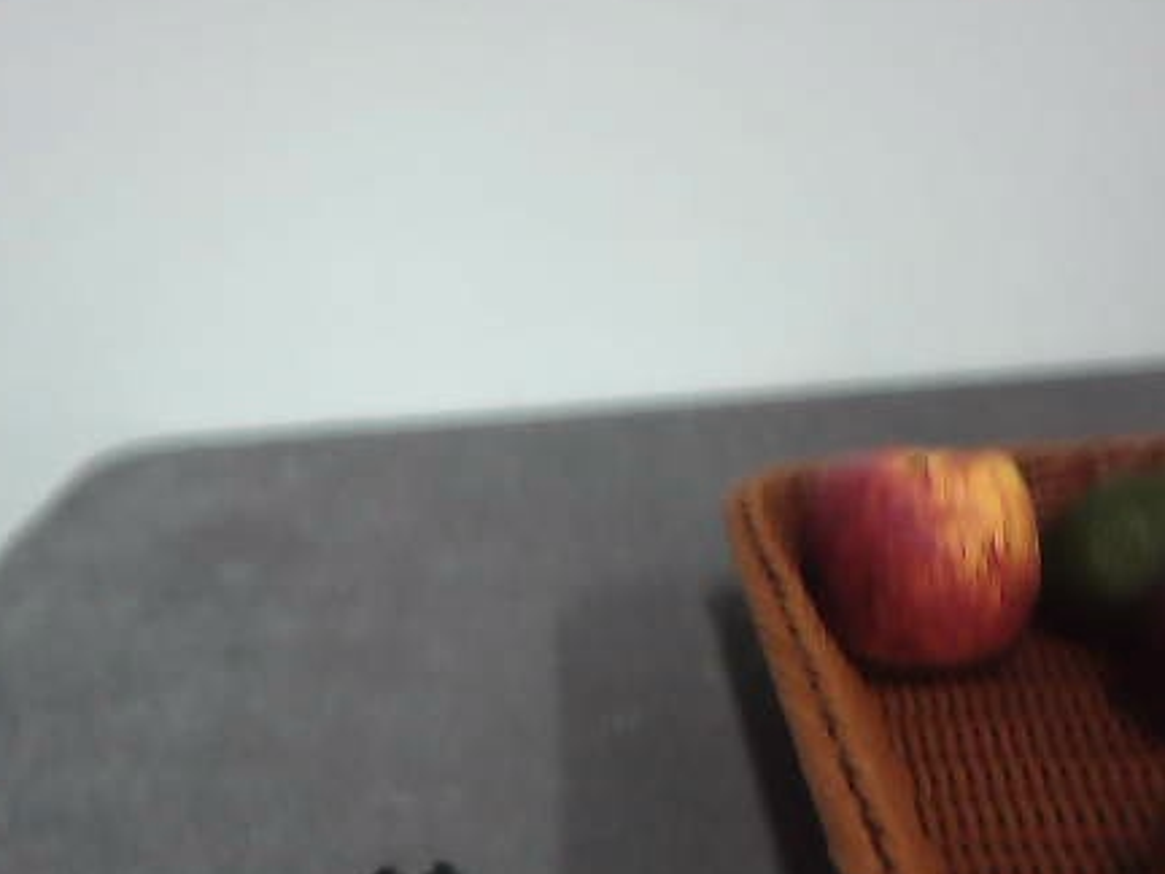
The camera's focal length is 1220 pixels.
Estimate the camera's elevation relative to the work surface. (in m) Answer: 0.220 metres
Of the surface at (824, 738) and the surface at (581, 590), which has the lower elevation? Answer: the surface at (581, 590)
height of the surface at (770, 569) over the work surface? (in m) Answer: 0.058 metres
